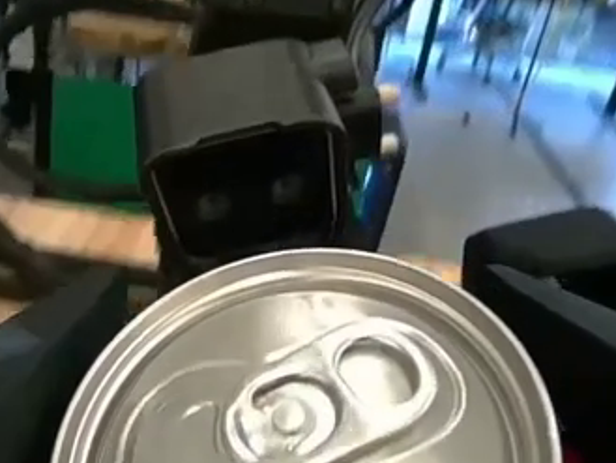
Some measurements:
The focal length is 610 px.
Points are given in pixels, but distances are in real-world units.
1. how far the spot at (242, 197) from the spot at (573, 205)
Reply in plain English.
distance from the spot at (242, 197) to the spot at (573, 205) is roughly 122.6 inches
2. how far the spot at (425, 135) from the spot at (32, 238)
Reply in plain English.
distance from the spot at (425, 135) to the spot at (32, 238) is roughly 119.7 inches
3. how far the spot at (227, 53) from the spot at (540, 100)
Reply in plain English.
distance from the spot at (227, 53) to the spot at (540, 100) is roughly 178.6 inches
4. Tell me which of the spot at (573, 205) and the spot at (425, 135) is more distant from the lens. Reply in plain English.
From the camera's viewpoint, the farther of the spot at (573, 205) and the spot at (425, 135) is the spot at (425, 135).
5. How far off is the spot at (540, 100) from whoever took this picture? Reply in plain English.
The spot at (540, 100) appears at a camera distance of 169.3 inches.
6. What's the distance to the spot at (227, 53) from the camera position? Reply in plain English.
From the viewpoint of this photo, the spot at (227, 53) is 6.1 inches away.
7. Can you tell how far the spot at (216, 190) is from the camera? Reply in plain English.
The z-distance from the camera to the spot at (216, 190) is 5.7 inches.
